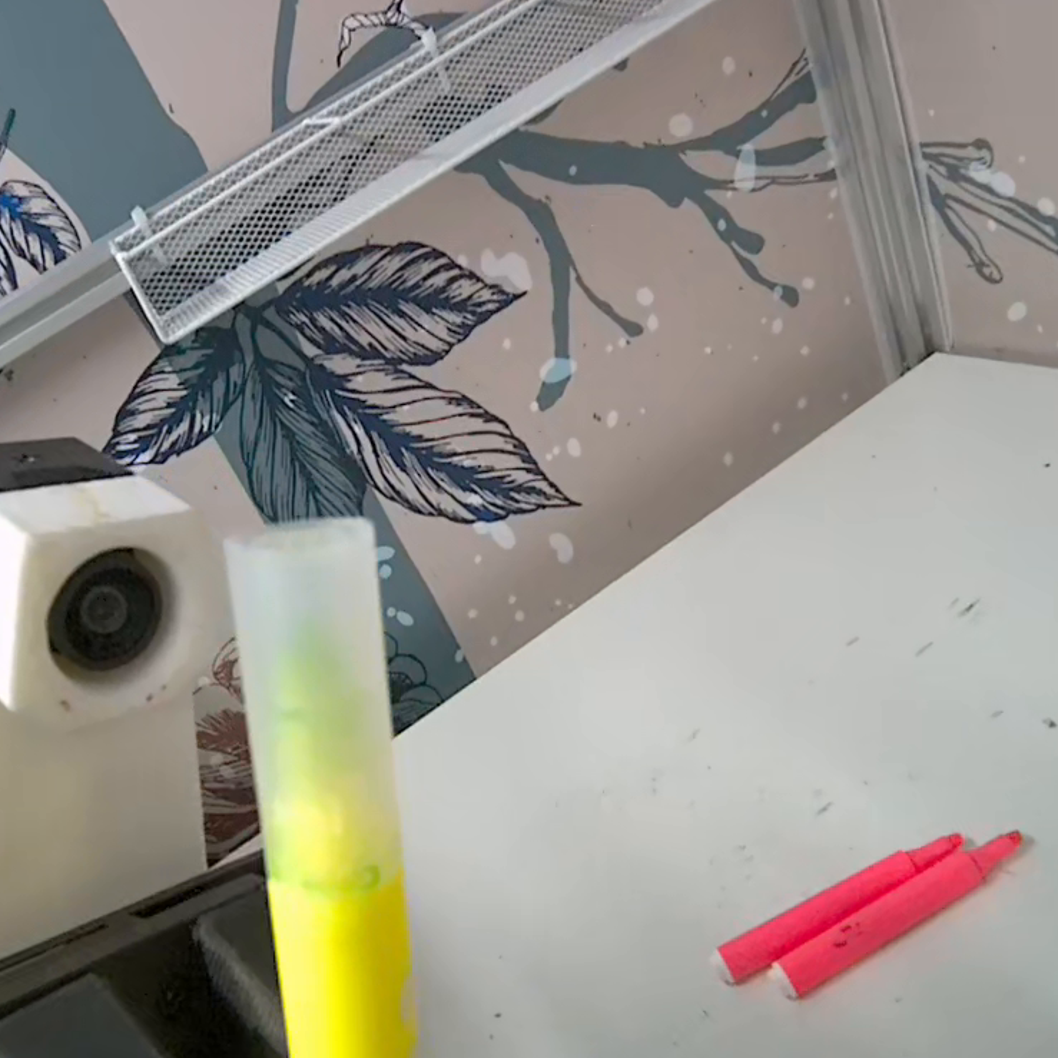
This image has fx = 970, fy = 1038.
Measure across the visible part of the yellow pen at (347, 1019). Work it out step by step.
Physical size: about 1.4 cm
Edges: (286, 1026), (414, 1013)
Size in pixels = sqrt((414 - 286)^2 + (1026 - 1013)^2) = 129 px
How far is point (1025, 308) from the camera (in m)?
0.72
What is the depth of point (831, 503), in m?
0.69
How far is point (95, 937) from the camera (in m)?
0.17
